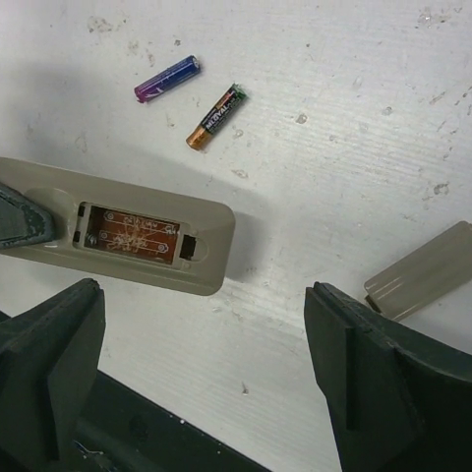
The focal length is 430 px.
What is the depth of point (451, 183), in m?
0.199
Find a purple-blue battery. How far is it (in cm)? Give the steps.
Pixel: (185, 69)
Edges: (137, 97), (197, 62)
Span in the image = √((197 - 137)² + (97 - 62)²) = 69 px
Real span ≈ 4.4 cm
Distance from the camera = focal length · real span / span in the image = 430 · 4.4 / 69 = 27.4 cm
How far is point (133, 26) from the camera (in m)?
0.275
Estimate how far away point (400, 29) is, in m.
0.207
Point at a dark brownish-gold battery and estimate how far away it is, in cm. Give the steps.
Pixel: (234, 97)
Edges: (192, 147), (240, 88)
Span in the image = √((240 - 192)² + (147 - 88)²) = 76 px
Real span ≈ 4.2 cm
Distance from the camera = focal length · real span / span in the image = 430 · 4.2 / 76 = 23.8 cm
